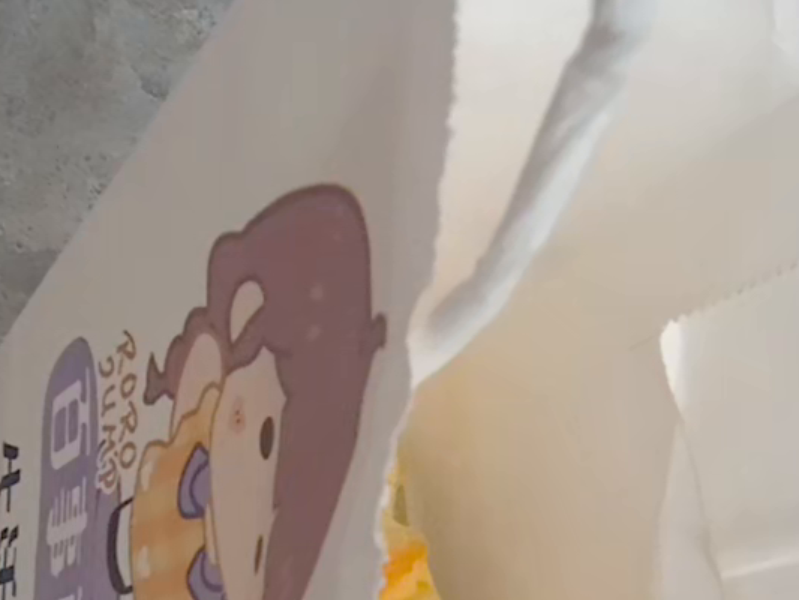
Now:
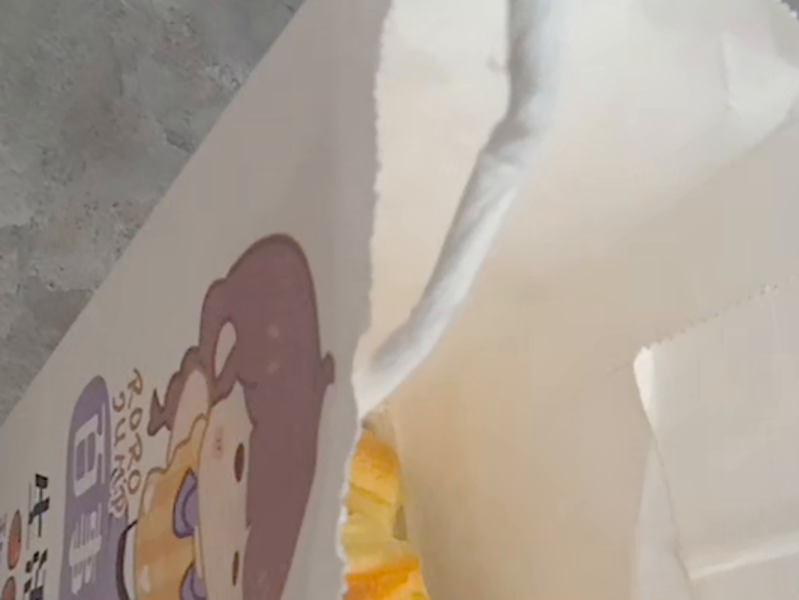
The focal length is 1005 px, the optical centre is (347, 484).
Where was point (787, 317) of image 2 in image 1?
out of view
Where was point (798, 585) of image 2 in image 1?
out of view
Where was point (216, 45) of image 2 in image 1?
out of view
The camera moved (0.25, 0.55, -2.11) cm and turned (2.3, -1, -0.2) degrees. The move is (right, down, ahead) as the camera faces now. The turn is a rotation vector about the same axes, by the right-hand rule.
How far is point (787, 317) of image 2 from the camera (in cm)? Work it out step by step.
Same point in image 1: out of view, so can't triangulate
Depth ~ 21.8 cm
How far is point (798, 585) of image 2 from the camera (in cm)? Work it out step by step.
Same point in image 1: out of view, so can't triangulate
Depth ~ 21.2 cm
